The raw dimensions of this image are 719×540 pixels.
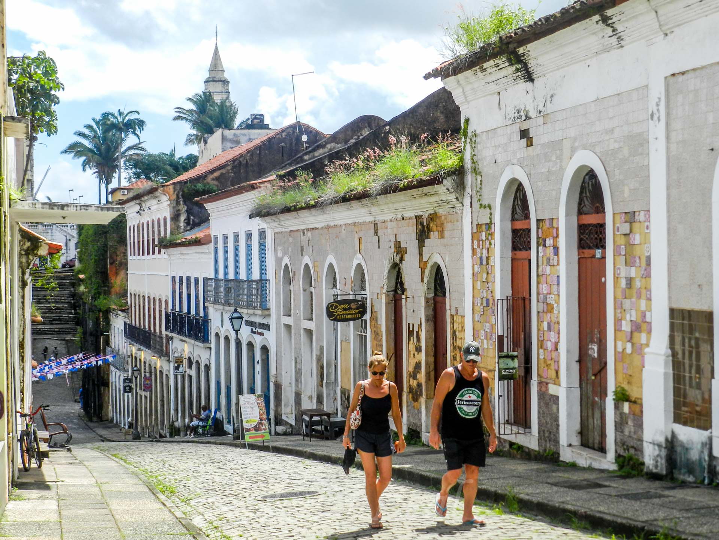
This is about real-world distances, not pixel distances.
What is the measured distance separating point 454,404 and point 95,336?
4753 centimetres

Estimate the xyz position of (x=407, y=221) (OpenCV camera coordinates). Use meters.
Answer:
(0.74, -0.74, 14.61)

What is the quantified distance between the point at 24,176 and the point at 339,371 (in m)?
6.73

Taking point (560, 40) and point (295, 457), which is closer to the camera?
point (560, 40)

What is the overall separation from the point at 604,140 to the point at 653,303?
1737 mm

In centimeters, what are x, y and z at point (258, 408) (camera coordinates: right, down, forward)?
(-186, 256, 1772)

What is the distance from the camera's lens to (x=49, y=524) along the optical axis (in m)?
8.45

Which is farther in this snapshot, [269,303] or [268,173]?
[268,173]

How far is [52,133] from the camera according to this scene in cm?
1906

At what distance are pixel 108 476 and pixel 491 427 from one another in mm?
7241

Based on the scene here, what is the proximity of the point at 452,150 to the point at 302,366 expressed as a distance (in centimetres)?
875

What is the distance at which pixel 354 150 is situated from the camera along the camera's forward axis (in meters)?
21.8

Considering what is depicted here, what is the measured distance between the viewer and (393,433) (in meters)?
14.7

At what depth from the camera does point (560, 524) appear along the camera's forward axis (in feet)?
24.0

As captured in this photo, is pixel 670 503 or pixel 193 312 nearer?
pixel 670 503

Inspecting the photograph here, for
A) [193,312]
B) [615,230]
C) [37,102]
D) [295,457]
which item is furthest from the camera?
[193,312]

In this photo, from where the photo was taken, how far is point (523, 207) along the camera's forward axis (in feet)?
36.9

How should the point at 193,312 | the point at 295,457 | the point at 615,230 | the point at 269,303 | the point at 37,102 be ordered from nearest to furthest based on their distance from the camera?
the point at 615,230, the point at 295,457, the point at 37,102, the point at 269,303, the point at 193,312

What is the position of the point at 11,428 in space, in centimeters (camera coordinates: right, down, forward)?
(-404, 184, 1113)

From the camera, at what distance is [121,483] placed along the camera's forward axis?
12.1 metres

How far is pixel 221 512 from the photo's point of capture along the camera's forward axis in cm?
920

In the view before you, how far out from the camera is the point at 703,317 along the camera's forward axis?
7910 mm

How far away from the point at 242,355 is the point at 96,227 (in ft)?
82.1
